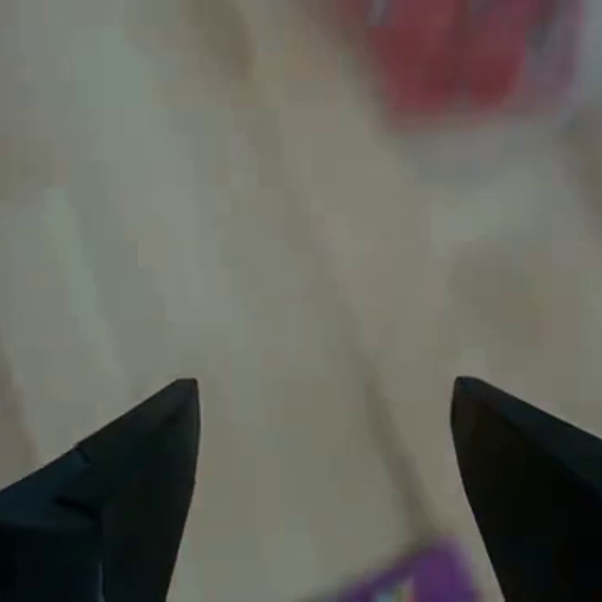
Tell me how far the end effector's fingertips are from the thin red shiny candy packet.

About 19.1 cm.

